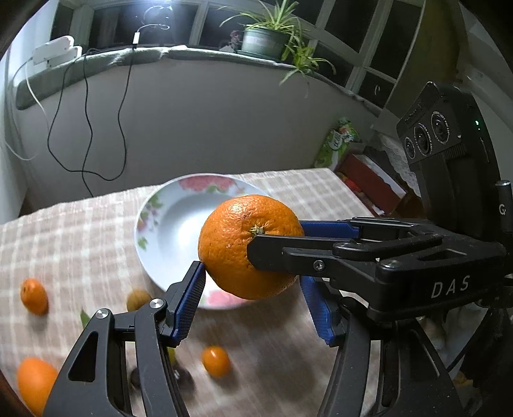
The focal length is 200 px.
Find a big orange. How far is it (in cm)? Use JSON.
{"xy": [243, 244], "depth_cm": 10.9}
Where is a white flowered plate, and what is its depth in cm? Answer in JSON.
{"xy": [160, 225], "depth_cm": 20.7}
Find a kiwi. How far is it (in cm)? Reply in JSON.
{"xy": [137, 300], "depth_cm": 14.1}
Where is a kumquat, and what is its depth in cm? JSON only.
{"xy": [215, 361], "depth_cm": 12.8}
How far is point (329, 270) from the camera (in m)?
0.075
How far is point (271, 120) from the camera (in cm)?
63.2
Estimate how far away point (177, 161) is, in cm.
57.4
